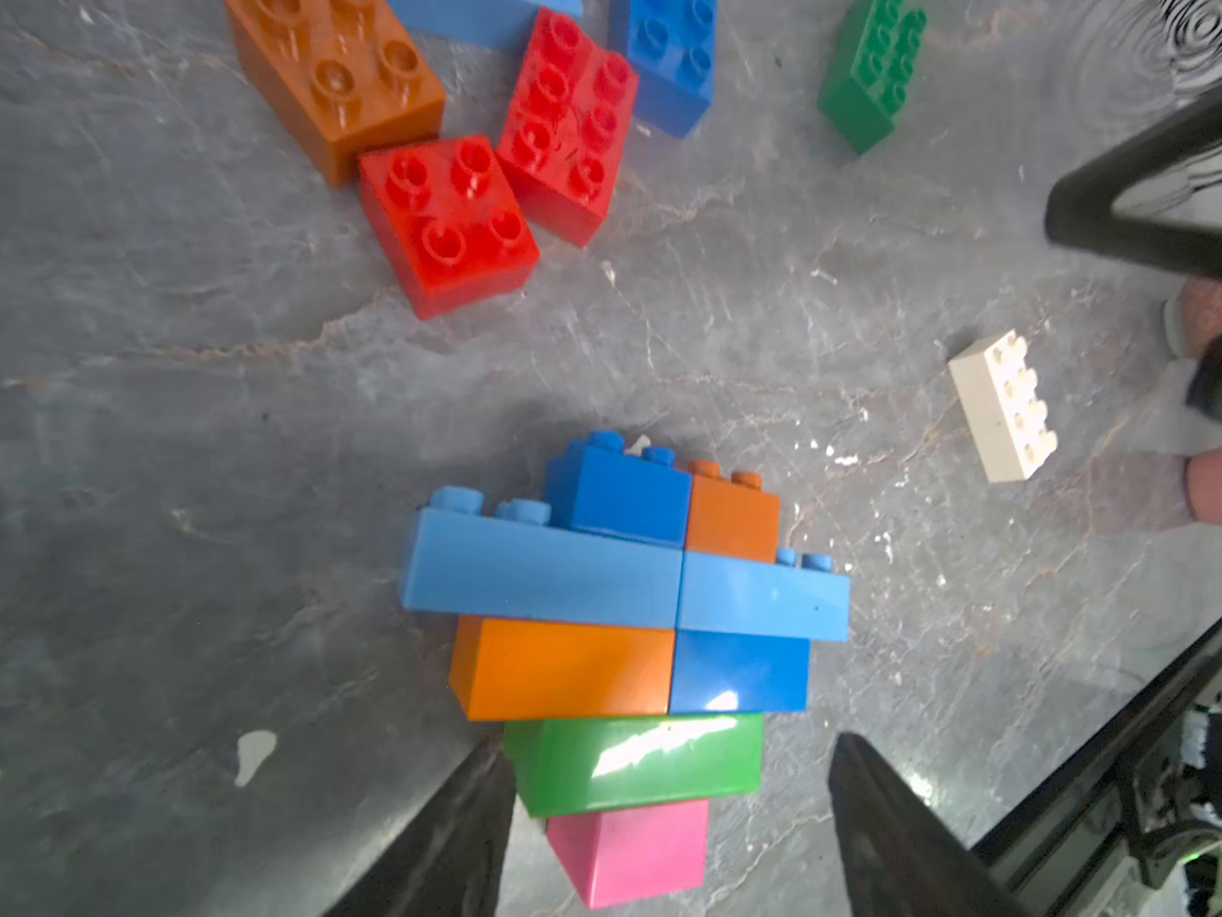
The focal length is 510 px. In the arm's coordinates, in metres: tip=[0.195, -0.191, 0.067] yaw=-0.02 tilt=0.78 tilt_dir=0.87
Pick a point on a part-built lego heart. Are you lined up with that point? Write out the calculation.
Part-built lego heart: pixel (624, 610)
Spot straight below the gripper: (603, 707)
Gap right in the image ~ 0.006 m
Gap up in the image ~ 0.020 m
Image right, in the arm's axes = (cos(yaw), sin(yaw)) = (cos(-0.02), sin(-0.02)) = (1.000, -0.020)
Image up, in the arm's axes = (-sin(yaw), cos(yaw)) = (0.020, 1.000)
Move = gap right * image right + gap up * image up = 0.006 * (1.000, -0.020) + 0.020 * (0.020, 1.000) = (0.006, 0.020) m
Target = tip + move = (0.195, -0.191) + (0.006, 0.020) = (0.201, -0.171) m
Length of the move = sqrt(0.006**2 + 0.020**2) = 0.021 m
Lined up (within 0.02 m)? 0.021 >= 0.02, so no
